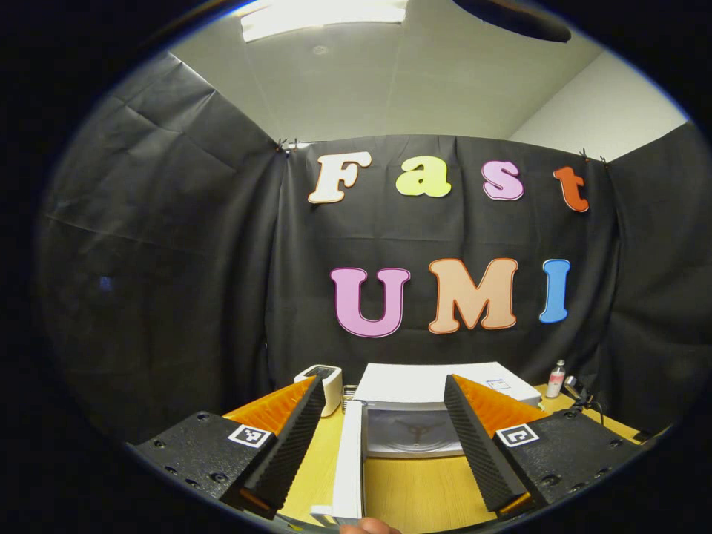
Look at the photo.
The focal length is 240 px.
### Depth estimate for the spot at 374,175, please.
~101.1 cm

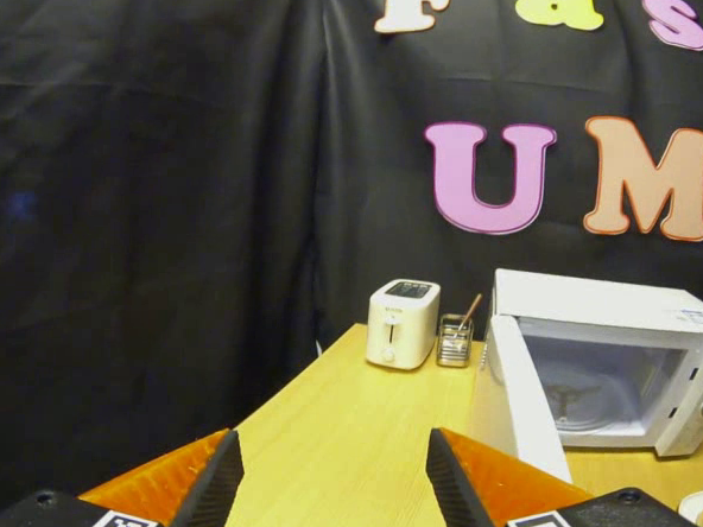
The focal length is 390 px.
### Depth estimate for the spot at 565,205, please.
~79.4 cm

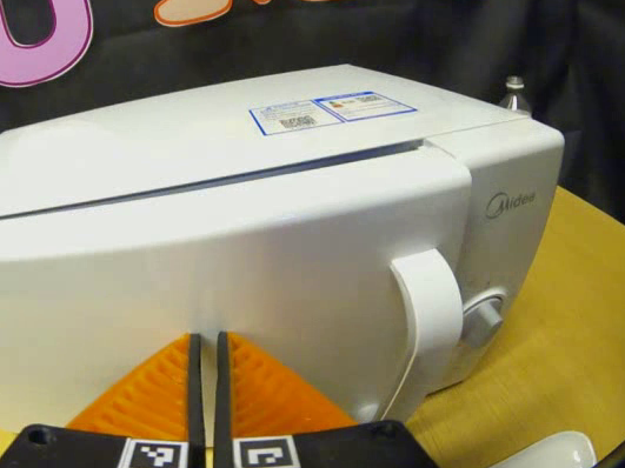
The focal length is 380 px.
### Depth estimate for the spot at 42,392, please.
~15.1 cm

